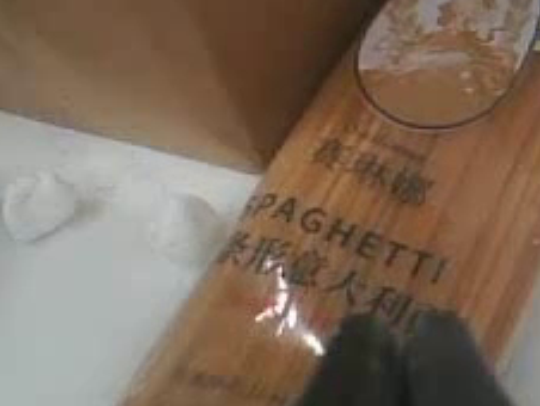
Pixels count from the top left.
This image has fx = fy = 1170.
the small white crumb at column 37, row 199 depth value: 36 centimetres.
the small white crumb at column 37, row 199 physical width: 2 centimetres.
